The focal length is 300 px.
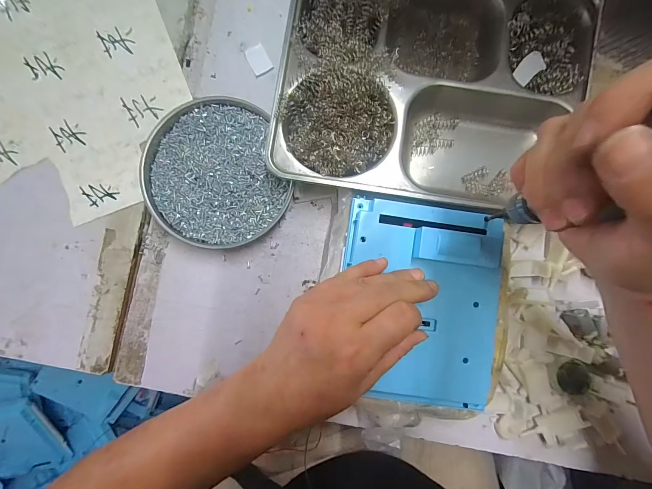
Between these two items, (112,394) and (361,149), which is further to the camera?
(112,394)

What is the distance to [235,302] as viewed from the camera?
11.61 inches

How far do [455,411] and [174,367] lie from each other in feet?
0.84

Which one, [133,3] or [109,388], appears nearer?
[133,3]

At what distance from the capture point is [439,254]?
0.24m

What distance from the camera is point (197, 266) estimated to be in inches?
11.52

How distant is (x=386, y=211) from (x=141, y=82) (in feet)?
0.87

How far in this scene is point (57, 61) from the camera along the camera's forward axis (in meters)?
0.30

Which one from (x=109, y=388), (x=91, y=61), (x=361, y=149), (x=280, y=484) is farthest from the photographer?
(x=109, y=388)

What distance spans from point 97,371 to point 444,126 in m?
0.40

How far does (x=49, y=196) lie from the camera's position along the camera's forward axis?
0.29m

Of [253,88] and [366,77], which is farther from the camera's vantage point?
[253,88]

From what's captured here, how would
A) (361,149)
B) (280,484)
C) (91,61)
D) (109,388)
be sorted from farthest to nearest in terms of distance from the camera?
(109,388), (280,484), (91,61), (361,149)

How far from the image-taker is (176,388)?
11.32 inches

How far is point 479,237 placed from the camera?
22.8cm

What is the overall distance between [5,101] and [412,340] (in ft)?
1.44

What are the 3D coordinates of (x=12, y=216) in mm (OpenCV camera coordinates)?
(-295, -26, 286)

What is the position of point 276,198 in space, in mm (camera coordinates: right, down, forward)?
(-47, -44, 290)

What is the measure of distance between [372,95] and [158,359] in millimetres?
316

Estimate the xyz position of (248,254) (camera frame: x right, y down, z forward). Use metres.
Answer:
(-0.076, 0.010, 0.298)

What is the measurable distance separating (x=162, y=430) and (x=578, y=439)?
0.36 m

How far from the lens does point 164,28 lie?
29.9 cm

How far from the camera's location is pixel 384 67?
27.1 centimetres
